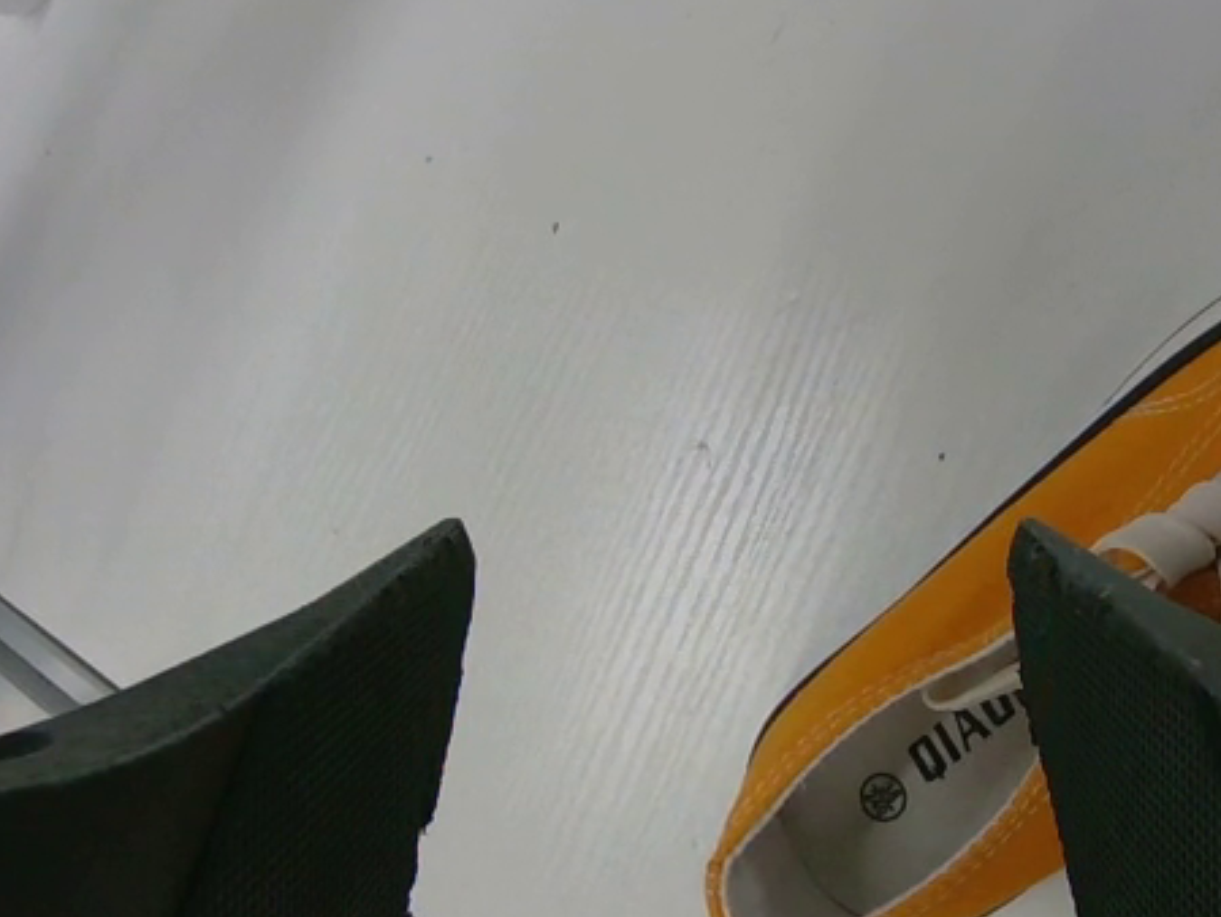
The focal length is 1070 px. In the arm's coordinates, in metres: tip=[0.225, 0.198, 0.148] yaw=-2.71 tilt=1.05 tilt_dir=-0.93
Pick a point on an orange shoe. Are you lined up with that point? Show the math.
Orange shoe: at (891, 817)
Where the gripper would land, going straight down: (920, 550)
Offset right in the picture ≈ -0.004 m
Offset up in the picture ≈ -0.063 m
Picture right, in the arm's axes = (cos(yaw), sin(yaw)) = (cos(-2.71), sin(-2.71)) = (-0.908, -0.418)
Picture up, in the arm's axes = (-sin(yaw), cos(yaw)) = (0.418, -0.908)
Move = offset right × picture right + offset up × picture up = -0.004 × (-0.908, -0.418) + (-0.063) × (0.418, -0.908) = (-0.023, 0.059) m
Goal = tip + move = (0.225, 0.198) + (-0.023, 0.059) = (0.202, 0.257) m
Length of the move = √((-0.023)² + 0.059²) = 0.063 m
Lined up (within 0.02 m)? 0.063 ≥ 0.02, so no
